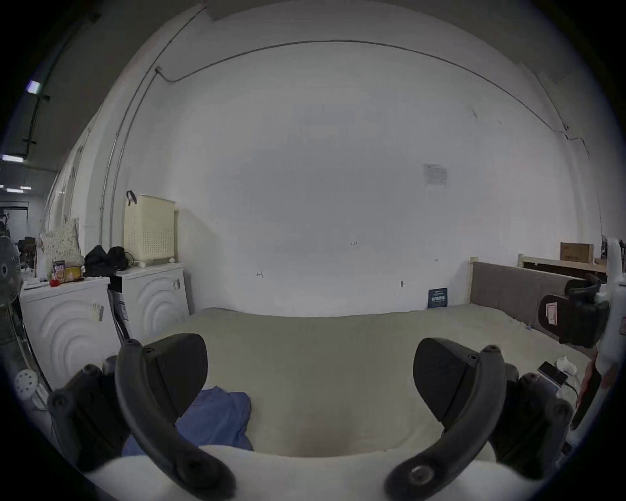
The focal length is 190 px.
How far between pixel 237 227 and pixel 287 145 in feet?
2.244

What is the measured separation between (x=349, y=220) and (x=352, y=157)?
44.4cm

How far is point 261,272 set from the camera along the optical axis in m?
1.227

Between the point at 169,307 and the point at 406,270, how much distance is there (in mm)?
1621

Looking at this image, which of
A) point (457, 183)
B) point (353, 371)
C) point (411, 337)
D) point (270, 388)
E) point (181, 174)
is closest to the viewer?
point (270, 388)

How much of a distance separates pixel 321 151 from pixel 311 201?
0.372 metres

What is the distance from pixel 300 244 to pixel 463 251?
4.019 ft

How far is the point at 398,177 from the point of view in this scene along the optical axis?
113.2 centimetres

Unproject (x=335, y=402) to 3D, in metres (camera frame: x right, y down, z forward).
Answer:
(0.065, 0.439, 0.419)

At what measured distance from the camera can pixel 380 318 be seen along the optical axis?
1.045 m

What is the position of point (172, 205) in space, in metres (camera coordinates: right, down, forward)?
(-1.119, -0.360, 1.165)

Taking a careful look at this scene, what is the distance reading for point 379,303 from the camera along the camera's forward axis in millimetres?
1169

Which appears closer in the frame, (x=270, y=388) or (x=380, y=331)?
(x=270, y=388)

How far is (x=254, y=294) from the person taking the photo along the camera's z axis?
48.65 inches

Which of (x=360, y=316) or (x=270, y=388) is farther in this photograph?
(x=360, y=316)

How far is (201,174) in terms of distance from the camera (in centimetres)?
124.5

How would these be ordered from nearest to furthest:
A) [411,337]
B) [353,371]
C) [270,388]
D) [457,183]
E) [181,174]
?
[270,388] → [353,371] → [411,337] → [457,183] → [181,174]

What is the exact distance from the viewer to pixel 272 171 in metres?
1.199

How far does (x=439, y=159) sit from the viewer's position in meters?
1.091

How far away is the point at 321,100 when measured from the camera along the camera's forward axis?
1.149m

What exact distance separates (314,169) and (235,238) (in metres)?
0.734

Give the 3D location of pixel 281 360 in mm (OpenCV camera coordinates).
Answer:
(-125, 433, 644)

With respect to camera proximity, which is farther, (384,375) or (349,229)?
(349,229)
